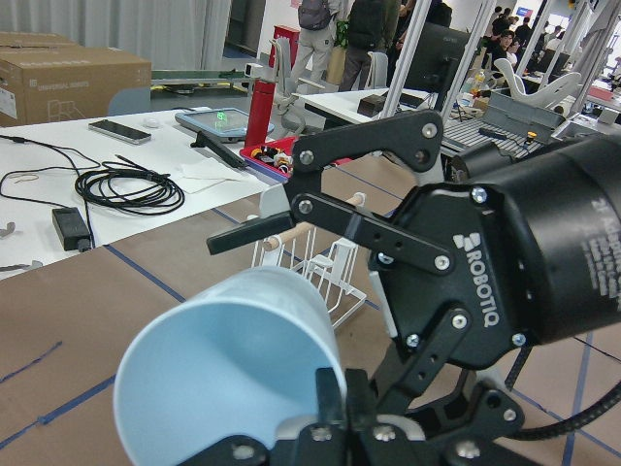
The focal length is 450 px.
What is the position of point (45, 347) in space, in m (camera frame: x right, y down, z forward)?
(-0.319, 0.134, 0.535)

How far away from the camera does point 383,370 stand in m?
0.200

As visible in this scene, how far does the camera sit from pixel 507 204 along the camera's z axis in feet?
0.538

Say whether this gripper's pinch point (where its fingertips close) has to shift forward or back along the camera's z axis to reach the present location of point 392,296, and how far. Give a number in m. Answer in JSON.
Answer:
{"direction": "forward", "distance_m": 0.022}

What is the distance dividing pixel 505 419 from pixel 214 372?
127 millimetres

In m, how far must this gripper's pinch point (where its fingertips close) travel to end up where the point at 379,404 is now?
0.035

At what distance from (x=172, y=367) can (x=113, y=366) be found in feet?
1.335

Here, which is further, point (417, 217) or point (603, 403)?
point (603, 403)

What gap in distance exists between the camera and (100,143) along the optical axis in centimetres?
122.0

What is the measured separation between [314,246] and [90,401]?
48.4cm

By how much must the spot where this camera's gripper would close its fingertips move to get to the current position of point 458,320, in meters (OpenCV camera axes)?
(0.045, -0.024, 0.016)

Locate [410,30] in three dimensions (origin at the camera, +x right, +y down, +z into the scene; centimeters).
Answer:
(26.9, -56.1, 123.5)

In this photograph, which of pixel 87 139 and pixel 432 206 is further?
pixel 87 139

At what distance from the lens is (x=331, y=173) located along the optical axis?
4.075ft

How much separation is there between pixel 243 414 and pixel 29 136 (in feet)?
4.054

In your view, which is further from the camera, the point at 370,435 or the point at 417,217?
the point at 417,217

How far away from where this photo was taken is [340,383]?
142 millimetres

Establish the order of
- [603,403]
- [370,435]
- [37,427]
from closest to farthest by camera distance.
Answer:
[370,435]
[603,403]
[37,427]

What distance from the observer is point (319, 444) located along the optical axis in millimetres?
109

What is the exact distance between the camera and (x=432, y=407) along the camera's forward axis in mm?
209

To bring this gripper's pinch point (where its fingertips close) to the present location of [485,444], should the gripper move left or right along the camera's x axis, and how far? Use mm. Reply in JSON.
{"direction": "right", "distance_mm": 28}

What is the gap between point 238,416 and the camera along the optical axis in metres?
0.197

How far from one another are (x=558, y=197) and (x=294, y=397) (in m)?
0.137

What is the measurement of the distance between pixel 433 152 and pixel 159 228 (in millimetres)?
710

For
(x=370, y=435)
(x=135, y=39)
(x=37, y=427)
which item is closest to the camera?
(x=370, y=435)

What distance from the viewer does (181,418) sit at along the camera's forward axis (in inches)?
7.12

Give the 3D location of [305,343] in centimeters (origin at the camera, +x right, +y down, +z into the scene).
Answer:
(-0.4, 5.2, 21.6)
